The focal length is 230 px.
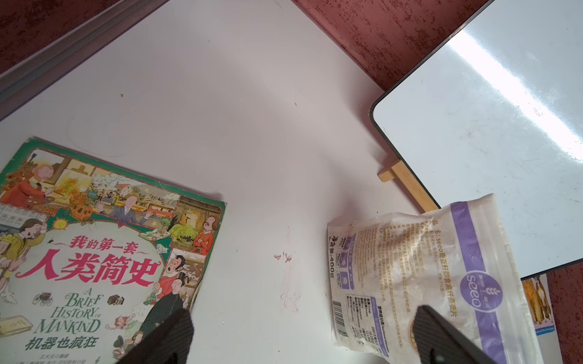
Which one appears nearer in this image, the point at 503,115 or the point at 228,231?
the point at 228,231

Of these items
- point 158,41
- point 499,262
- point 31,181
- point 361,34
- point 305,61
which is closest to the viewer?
point 499,262

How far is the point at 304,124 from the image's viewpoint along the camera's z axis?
0.390 m

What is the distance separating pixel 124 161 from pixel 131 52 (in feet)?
0.445

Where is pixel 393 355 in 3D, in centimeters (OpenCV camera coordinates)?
(10.2, 16.3, 22.3)

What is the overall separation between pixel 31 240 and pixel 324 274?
0.305m

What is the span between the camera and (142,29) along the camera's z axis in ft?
1.028

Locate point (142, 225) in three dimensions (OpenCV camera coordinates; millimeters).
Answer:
(-153, 42, 246)

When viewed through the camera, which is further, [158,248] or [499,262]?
[158,248]

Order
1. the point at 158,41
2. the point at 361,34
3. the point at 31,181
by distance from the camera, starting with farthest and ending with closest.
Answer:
the point at 361,34, the point at 158,41, the point at 31,181

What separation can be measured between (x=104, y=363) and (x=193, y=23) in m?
0.392

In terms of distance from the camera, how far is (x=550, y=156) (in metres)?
0.325

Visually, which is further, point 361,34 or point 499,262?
point 361,34

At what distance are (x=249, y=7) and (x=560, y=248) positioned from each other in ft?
2.157

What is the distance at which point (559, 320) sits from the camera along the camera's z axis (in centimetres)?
62.4

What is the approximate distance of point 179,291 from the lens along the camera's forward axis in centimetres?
24.0

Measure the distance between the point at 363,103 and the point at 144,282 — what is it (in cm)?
45.4

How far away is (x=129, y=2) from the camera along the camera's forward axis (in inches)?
13.99

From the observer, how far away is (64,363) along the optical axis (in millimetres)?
196

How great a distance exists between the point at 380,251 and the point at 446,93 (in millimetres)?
255

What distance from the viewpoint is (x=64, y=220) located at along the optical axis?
223 mm

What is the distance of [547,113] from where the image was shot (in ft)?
1.007

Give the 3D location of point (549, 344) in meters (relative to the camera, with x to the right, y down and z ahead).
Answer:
(0.632, 0.373, 0.525)
